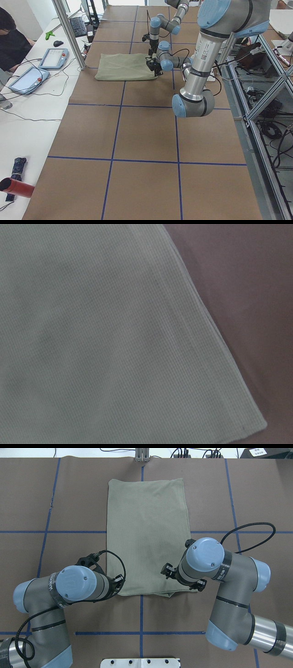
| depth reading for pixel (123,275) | 167 millimetres |
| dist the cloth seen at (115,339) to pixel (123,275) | 50 millimetres |
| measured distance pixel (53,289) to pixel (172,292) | 97 millimetres |
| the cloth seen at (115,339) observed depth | 166 millimetres |
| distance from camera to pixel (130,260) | 168 millimetres |
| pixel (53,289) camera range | 172 millimetres |
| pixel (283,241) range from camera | 165 millimetres |
